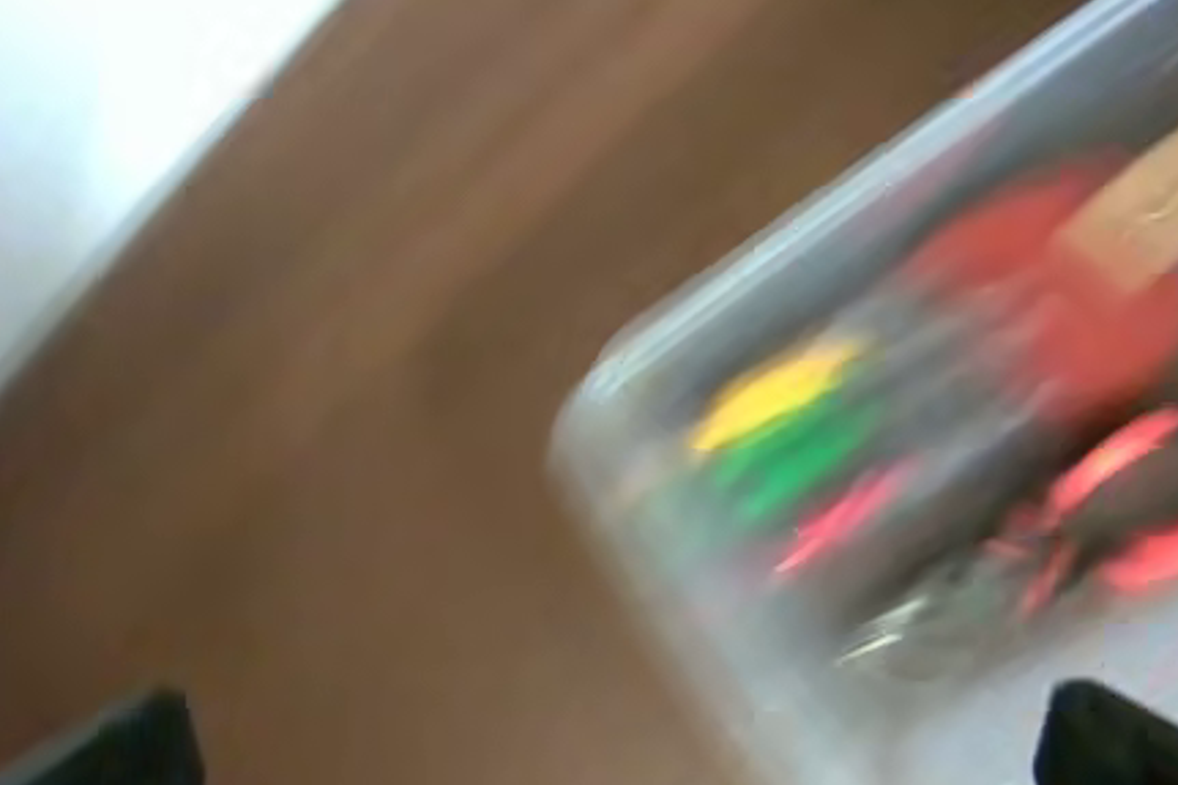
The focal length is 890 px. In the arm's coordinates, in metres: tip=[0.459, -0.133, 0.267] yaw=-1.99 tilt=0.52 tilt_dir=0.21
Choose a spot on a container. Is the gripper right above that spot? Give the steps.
Container: at (843, 748)
Going straight down, the gripper lands at: (839, 476)
Gap right in the picture ≈ 0.003 m
Gap up in the picture ≈ -0.112 m
Picture right, in the arm's axes = (cos(yaw), sin(yaw)) = (cos(-1.99), sin(-1.99)) = (-0.407, -0.913)
Picture up, in the arm's axes = (-sin(yaw), cos(yaw)) = (0.913, -0.407)
Move = gap right * picture right + gap up * picture up = 0.003 * (-0.407, -0.913) + (-0.112) * (0.913, -0.407) = (-0.103, 0.043) m
Target = tip + move = (0.459, -0.133) + (-0.103, 0.043) = (0.356, -0.090) m
Distance to move = sqrt((-0.103)^2 + 0.043^2) = 0.112 m
Lined up (within 0.02 m)? 0.112 >= 0.02, so no
